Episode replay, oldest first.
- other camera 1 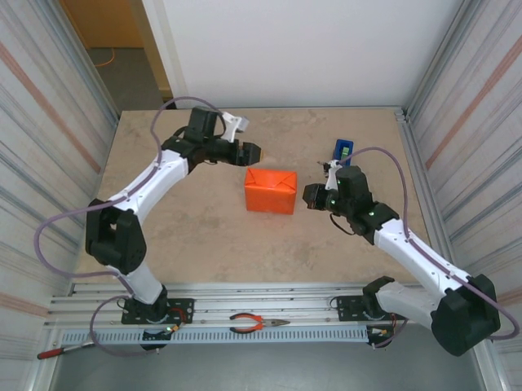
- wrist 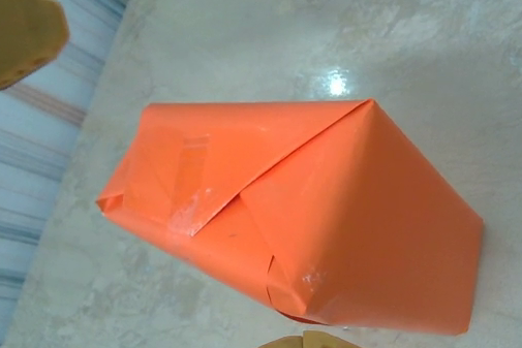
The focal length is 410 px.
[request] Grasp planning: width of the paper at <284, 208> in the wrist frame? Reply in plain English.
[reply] The physical width of the paper at <284, 208> in the wrist frame comes out to 7.8 cm.
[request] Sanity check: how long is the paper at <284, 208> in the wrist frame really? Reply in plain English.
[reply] The span of the paper at <284, 208> in the wrist frame along its longest direction is 21.1 cm.
